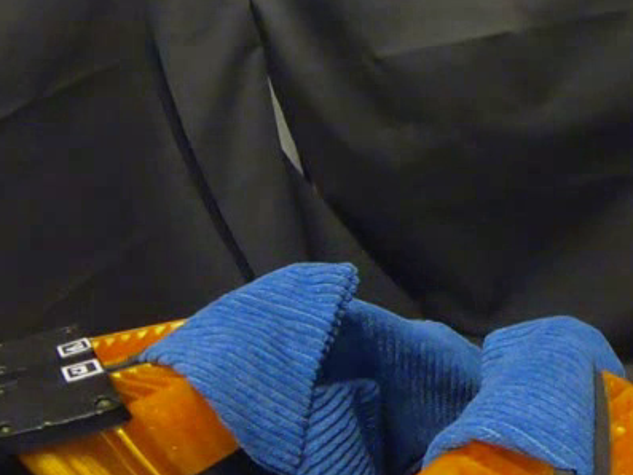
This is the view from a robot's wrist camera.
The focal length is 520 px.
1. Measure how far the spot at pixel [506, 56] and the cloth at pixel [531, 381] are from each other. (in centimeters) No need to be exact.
That's roughly 84 cm.
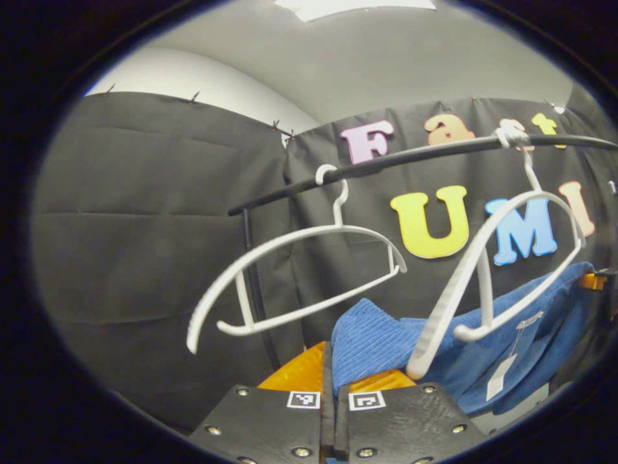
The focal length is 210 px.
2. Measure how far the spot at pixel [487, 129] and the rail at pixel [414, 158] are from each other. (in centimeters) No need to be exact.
That's roughly 92 cm.
